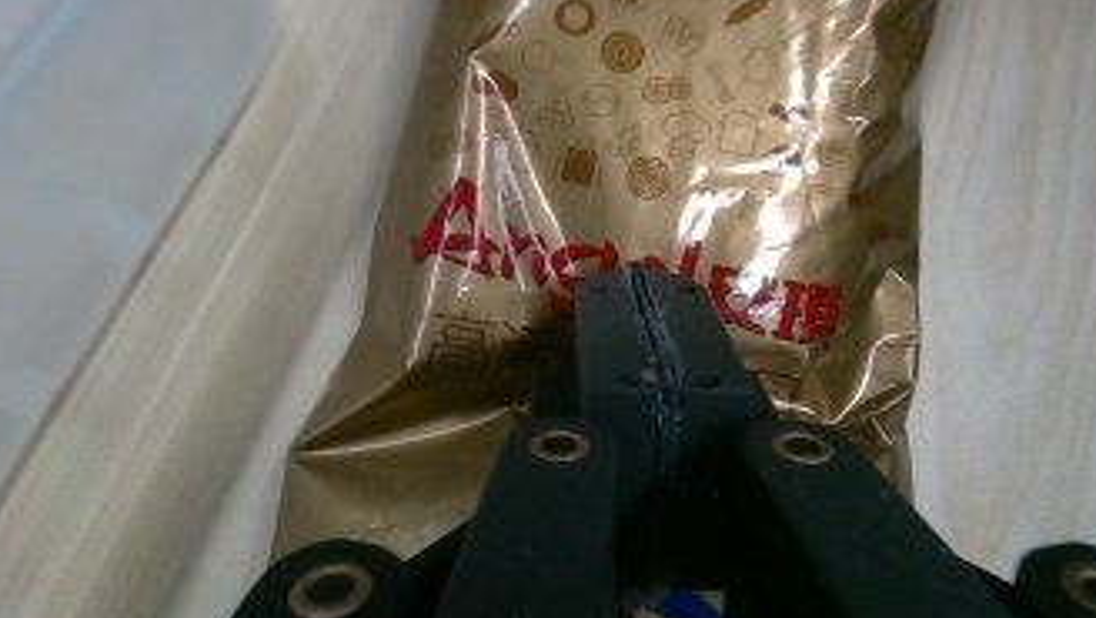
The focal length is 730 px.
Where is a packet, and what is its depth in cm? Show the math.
Location: (676, 45)
Opposite edges: (387, 190), (915, 253)
Span in pixels = sqrt((915 - 387)^2 + (253 - 190)^2) = 532 px
Real span: about 7.1 cm
Depth = focal length * real span / span in pixels = 730 * 7.1 / 532 = 9.7 cm
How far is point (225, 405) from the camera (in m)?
0.11
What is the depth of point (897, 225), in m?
0.10
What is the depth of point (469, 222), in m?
0.09
